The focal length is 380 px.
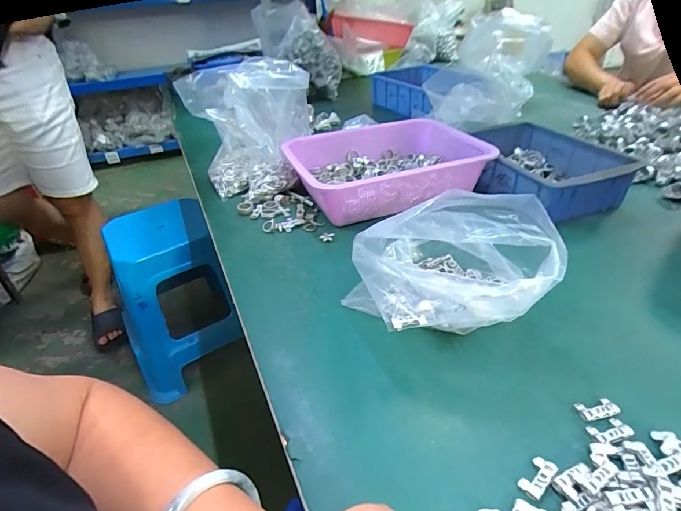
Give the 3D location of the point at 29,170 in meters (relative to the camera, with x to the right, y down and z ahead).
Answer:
(-0.867, -0.236, 1.065)

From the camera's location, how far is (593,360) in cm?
35.7

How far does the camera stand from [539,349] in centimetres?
36.8

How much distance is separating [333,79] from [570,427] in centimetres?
118.1

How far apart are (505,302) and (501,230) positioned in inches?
2.89

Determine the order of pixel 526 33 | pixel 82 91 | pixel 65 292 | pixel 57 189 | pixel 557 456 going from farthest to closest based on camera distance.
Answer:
pixel 82 91 > pixel 65 292 > pixel 57 189 > pixel 526 33 > pixel 557 456

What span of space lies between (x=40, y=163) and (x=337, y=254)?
1.013 m

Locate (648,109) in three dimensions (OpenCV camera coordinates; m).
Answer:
(0.704, -0.334, 0.875)

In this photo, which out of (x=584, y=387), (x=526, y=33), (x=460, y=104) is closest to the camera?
(x=584, y=387)

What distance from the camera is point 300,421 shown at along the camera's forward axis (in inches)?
12.51

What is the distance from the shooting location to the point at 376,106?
3.624 ft

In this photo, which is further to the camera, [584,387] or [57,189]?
[57,189]

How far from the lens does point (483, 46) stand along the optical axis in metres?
1.096

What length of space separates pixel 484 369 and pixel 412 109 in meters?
0.818

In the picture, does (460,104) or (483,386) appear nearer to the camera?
(483,386)

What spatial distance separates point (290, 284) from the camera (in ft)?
1.529

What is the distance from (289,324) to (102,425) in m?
0.193

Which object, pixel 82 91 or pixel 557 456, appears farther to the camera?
pixel 82 91

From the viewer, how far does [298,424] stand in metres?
0.315

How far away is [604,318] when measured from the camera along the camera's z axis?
1.310ft

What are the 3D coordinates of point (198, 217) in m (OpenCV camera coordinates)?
(-0.410, -0.110, 1.107)

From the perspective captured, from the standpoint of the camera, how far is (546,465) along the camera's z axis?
275mm

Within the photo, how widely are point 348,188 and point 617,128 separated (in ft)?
2.051
